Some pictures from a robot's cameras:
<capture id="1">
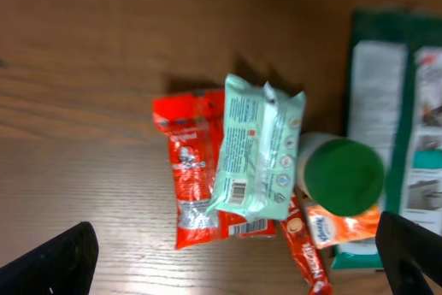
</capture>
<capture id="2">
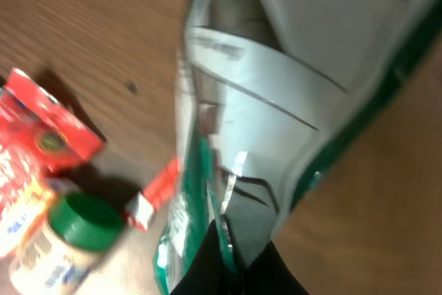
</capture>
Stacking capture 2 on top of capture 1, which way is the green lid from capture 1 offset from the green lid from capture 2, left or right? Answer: right
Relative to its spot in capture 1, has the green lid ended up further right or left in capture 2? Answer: left
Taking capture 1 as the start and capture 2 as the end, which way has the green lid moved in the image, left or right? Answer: left
